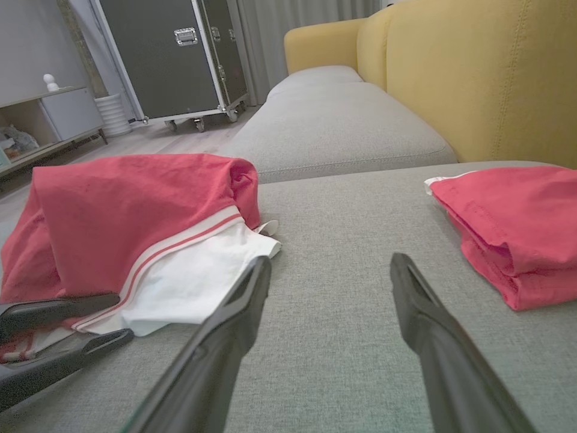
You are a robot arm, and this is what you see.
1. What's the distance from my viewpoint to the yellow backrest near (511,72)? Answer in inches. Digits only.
18.4
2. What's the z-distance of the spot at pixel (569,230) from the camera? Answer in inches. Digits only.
6.8
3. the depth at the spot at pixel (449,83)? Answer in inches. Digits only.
26.3
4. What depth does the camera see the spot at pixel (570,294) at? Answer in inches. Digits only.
6.5
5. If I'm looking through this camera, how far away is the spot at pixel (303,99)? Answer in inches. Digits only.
44.6
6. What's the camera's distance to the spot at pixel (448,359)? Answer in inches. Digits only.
2.7
